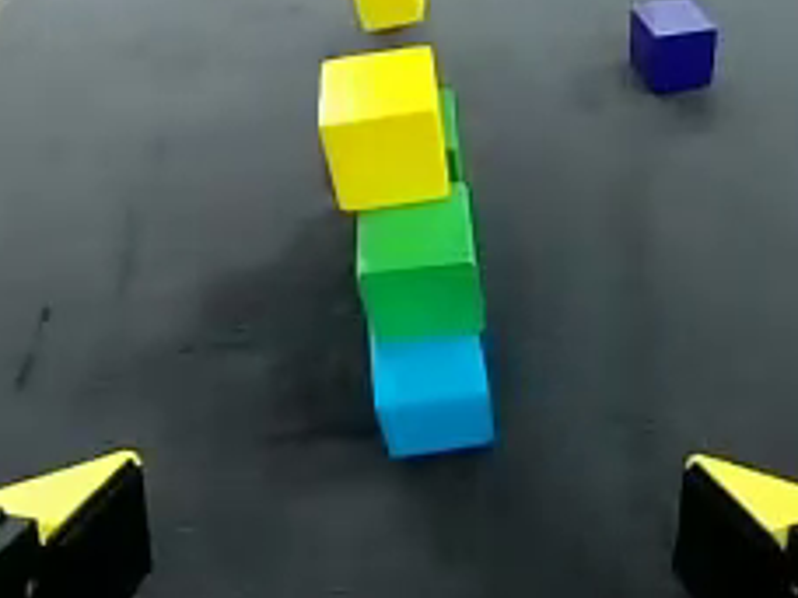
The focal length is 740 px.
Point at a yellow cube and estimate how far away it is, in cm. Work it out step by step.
Location: (379, 96)
Endpoints: (370, 53), (392, 205)
Apparent span = sqrt((392 - 370)^2 + (205 - 53)^2) = 154 px
True span ≈ 4.2 cm
Depth = focal length * true span / apparent span = 740 * 4.2 / 154 = 20.2 cm
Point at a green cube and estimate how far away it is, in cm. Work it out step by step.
Location: (418, 278)
Endpoints: (409, 207), (426, 339)
Apparent span = sqrt((426 - 409)^2 + (339 - 207)^2) = 133 px
True span ≈ 3.6 cm
Depth = focal length * true span / apparent span = 740 * 3.6 / 133 = 20.0 cm
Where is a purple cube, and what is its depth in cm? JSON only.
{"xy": [673, 40], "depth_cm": 29.7}
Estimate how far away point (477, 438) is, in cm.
20.0
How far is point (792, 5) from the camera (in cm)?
36.0
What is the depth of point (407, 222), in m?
0.19
